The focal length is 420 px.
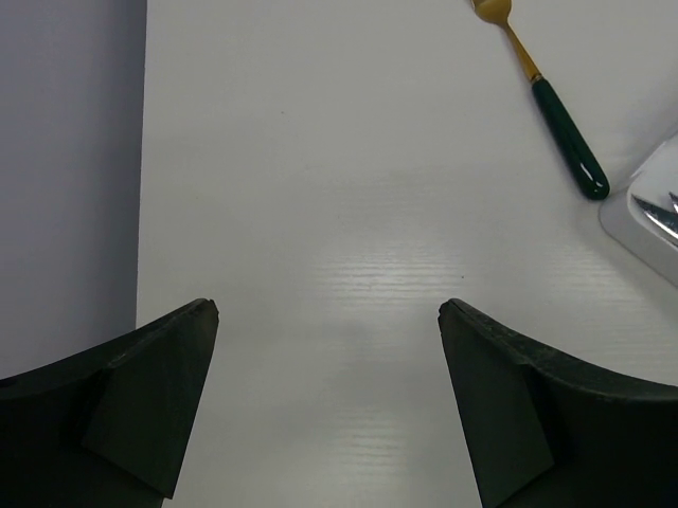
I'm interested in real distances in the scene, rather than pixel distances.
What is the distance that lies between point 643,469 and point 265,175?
0.907ft

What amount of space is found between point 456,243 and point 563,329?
0.08 meters

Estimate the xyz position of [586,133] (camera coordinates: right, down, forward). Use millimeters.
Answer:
(152, -79, 256)

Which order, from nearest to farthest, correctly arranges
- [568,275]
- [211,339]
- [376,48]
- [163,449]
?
[163,449] < [211,339] < [568,275] < [376,48]

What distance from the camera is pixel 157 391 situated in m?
0.10

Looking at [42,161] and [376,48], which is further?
[42,161]

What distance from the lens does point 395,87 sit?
28.5cm

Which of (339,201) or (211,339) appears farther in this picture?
(339,201)

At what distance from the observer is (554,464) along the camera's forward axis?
70mm

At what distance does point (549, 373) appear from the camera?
78 millimetres

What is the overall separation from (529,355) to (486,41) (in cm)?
25.6

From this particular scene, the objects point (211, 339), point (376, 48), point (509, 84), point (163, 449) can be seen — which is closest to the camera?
point (163, 449)

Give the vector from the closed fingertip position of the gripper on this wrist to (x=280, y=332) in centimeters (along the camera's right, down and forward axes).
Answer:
(-3.6, 3.3, 13.3)

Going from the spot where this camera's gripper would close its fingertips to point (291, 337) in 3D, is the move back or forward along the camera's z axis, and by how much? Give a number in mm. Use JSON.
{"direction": "forward", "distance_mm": 131}

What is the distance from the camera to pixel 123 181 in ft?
1.08

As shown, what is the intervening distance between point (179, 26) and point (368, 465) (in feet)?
1.16

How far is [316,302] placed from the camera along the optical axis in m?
0.28

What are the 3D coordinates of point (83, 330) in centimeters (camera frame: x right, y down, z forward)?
(-19.4, 5.3, 30.8)

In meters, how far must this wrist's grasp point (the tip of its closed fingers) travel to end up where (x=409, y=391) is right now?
0.14

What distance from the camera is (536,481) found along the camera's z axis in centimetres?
7.7

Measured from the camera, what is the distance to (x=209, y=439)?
28.4cm

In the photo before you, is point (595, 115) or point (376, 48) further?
point (376, 48)

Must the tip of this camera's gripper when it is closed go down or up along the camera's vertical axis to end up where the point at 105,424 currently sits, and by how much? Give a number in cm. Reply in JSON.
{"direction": "down", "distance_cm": 1.7}

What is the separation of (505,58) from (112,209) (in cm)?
30.7

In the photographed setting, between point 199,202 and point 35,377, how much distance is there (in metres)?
0.24

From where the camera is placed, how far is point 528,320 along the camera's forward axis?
251 millimetres

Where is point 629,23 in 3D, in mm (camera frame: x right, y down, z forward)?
(180, -148, 257)
